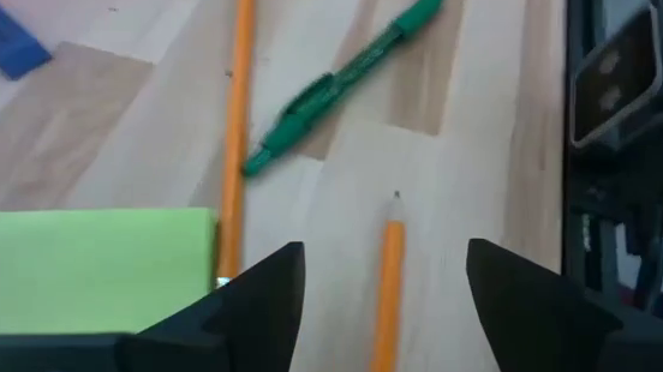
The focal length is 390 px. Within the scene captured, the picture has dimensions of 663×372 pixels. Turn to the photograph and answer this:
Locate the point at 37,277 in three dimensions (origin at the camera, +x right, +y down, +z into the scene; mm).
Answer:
(-90, 28, 121)

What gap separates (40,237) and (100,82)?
0.263 ft

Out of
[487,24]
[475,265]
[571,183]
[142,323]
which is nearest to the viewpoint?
[475,265]

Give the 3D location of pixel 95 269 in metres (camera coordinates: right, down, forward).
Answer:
(-0.073, 0.026, 0.123)

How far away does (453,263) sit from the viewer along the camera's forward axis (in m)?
0.142

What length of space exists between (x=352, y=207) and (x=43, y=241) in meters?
0.102

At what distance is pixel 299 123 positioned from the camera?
15.8 centimetres

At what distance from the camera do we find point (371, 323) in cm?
13.2

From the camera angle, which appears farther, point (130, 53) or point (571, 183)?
point (130, 53)

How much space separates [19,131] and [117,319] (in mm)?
97

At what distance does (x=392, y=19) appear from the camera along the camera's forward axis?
20.0 cm

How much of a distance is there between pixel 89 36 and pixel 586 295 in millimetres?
219

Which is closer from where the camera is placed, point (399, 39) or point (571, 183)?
point (571, 183)

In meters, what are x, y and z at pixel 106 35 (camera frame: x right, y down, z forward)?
(-0.106, -0.071, 0.187)

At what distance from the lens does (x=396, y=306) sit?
0.133 meters

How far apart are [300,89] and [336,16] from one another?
5.2 cm

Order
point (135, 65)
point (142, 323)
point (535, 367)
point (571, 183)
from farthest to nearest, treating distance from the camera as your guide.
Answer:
point (135, 65)
point (571, 183)
point (142, 323)
point (535, 367)

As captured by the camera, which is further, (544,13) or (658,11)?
(544,13)

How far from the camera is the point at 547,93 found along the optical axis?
181 mm

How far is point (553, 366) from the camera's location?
2.62 inches

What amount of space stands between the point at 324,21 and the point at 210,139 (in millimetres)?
87

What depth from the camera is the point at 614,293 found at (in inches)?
5.32

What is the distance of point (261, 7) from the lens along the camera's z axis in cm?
20.0
